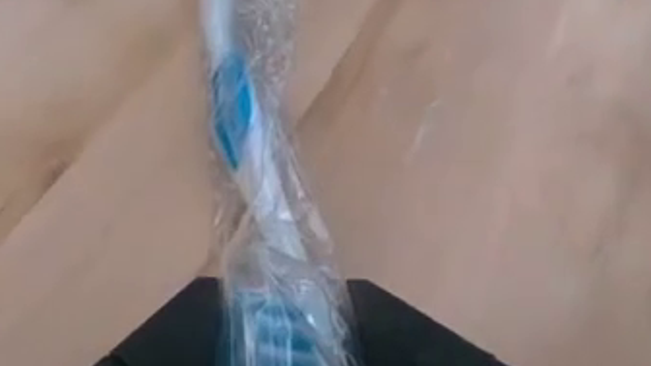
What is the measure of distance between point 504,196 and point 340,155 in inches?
1.32

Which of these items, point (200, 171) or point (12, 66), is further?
point (12, 66)

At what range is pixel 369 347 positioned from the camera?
0.091m

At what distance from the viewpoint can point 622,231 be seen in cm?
12.0

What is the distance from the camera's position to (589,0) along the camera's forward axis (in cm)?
16.6

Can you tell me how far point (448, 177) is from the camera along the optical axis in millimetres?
131

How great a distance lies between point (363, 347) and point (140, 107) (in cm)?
8.7

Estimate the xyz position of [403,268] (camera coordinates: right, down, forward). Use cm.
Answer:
(1.4, 1.5, 11.7)

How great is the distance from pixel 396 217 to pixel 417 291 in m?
0.017

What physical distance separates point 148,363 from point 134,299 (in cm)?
4.7

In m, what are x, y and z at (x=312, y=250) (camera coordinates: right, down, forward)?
(-0.003, 0.012, 0.109)

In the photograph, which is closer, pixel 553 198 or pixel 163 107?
pixel 553 198

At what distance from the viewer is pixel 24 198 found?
13.1 cm

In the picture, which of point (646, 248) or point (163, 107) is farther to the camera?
point (163, 107)

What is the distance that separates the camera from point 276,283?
0.096 m

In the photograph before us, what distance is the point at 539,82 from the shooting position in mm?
148

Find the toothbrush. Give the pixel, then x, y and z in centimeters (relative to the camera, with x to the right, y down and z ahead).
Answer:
(239, 95), at (-1.9, -1.9, 13.5)

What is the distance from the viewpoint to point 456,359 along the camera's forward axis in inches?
3.03
